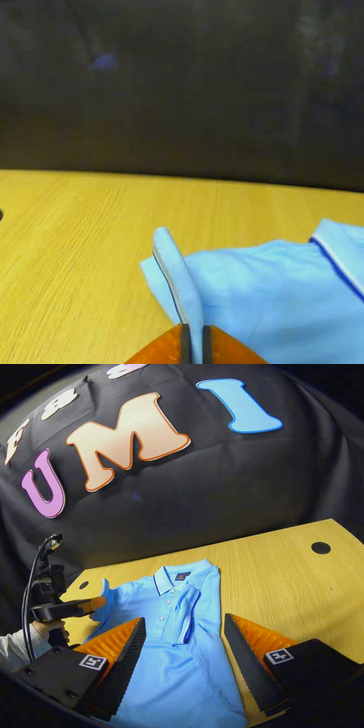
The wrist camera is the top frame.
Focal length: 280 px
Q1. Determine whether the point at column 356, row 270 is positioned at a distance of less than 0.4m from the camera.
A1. yes

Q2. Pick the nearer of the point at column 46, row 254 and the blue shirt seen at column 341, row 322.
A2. the blue shirt seen at column 341, row 322

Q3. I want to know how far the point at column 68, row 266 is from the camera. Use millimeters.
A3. 197mm

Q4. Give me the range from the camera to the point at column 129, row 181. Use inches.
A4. 12.6in

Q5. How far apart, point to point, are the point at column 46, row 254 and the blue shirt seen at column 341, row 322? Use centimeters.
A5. 24.5cm

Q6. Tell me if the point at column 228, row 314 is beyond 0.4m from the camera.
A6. no

